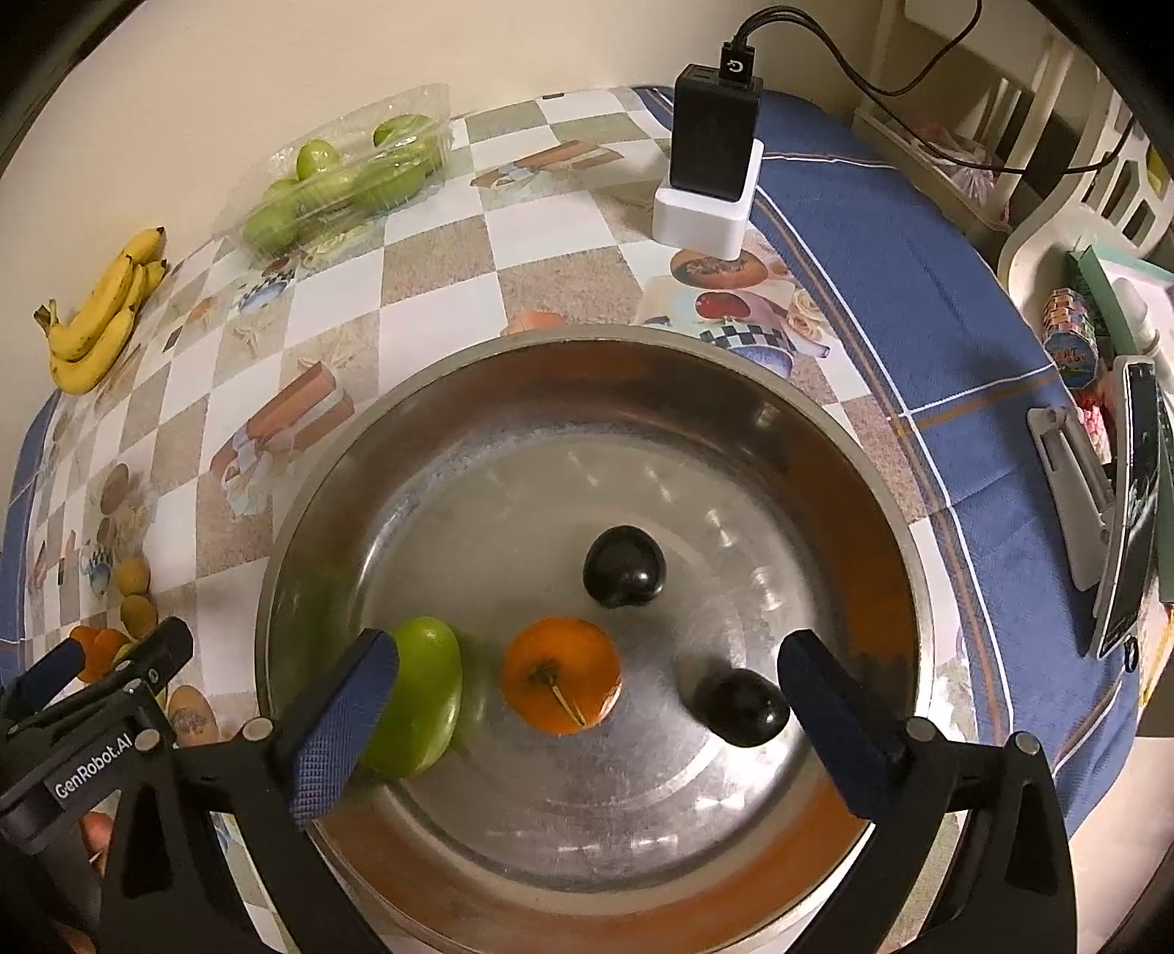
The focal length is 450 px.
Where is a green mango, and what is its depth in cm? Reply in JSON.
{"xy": [417, 723], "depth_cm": 12.4}
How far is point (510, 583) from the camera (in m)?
0.16
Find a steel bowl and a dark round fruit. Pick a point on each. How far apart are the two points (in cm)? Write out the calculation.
Steel bowl: pixel (462, 501), depth: about 17.1 cm
Dark round fruit: pixel (625, 561), depth: about 14.1 cm
Offset in the image plane: about 6.3 cm
Depth offset = 17.1 - 14.1 = 3.0 cm
Distance = sqrt(offset in the image plane^2 + depth offset^2) = sqrt(6.3^2 + 3.0^2) = 7.0 cm
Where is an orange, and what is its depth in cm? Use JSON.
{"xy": [572, 657], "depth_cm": 12.3}
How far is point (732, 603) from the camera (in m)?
0.15
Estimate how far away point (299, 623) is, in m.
0.14
